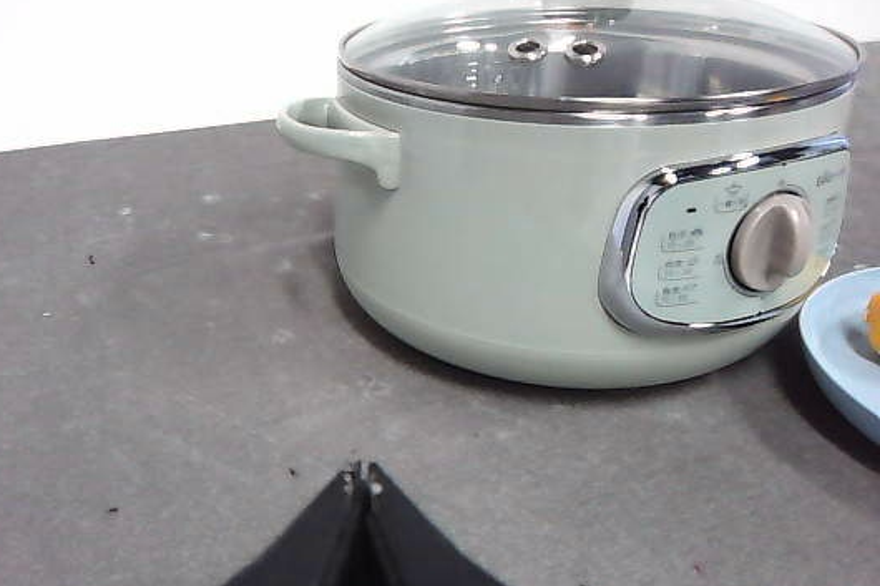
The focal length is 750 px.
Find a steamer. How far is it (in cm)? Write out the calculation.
Position in the image: (533, 219)
Edge pixels: (277, 121), (846, 194)
Size in the image = sqrt((846 - 277)**2 + (194 - 121)**2) = 574 px
Actual size ~ 23.8 cm
Distance = focal length * actual size / size in the image = 750 * 23.8 / 574 = 31.1 cm
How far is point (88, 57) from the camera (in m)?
0.704
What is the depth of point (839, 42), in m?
0.337
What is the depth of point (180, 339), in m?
0.410
